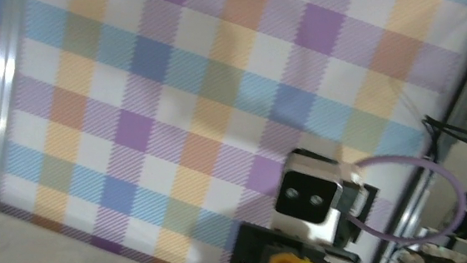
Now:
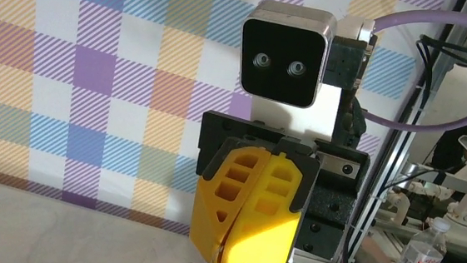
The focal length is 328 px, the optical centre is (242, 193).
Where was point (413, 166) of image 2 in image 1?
[424, 229]
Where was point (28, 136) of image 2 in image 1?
[69, 184]
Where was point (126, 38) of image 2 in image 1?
[164, 106]
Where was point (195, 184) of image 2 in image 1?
[215, 236]
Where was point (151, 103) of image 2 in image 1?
[180, 161]
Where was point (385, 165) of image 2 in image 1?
[399, 224]
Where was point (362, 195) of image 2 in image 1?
[374, 257]
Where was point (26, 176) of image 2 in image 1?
[61, 219]
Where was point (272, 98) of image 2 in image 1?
moved
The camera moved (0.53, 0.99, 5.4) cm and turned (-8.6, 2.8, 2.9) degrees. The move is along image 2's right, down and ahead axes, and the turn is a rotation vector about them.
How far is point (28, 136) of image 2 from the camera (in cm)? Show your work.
Same point in image 1: (69, 184)
Lens distortion: small
Without the rotation = (69, 184) rotated by (8.6, -2.8, -2.9) degrees = (44, 143)
Parallax in x = 44 - 28 = 16 px
Pixels from centre = 44 - 242 = -198 px
Depth = (focal length * move right - pixels from centre * move ahead) / parallax = (328 * 0.53 - (-198) * 5.4) / 16 = (173.84 - (-1069.2)) / 16 = 1243.04 / 16 = 77.7 cm
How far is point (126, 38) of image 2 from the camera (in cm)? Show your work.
Same point in image 1: (164, 106)
Lens distortion: small
Without the rotation = (164, 106) rotated by (8.6, -2.8, -2.9) degrees = (136, 54)
Parallax in y = 54 - 38 = 16 px
Pixels from centre = 54 - 193 = -139 px
Depth = (focal length * move down - pixels from centre * move ahead) / parallax = (328 * 0.99 - (-139) * 5.4) / 16 = (324.72 - (-750.6)) / 16 = 1075.32 / 16 = 67.2 cm
